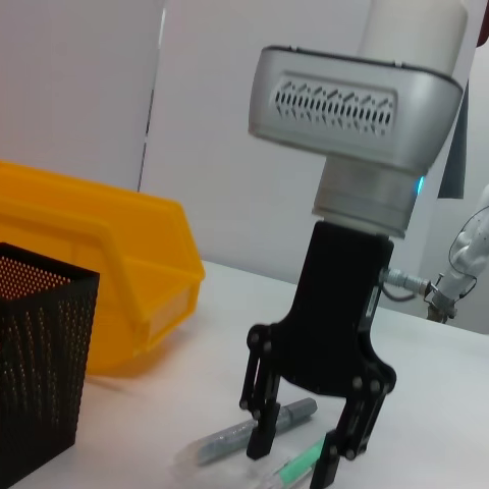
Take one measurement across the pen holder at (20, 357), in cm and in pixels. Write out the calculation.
Physical size ~ 12.2 cm
Edges: (34, 253), (34, 470)
Size in the image = 470 - 253 = 217 px
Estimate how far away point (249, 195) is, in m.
0.842
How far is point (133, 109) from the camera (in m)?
0.804
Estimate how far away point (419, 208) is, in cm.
81.3
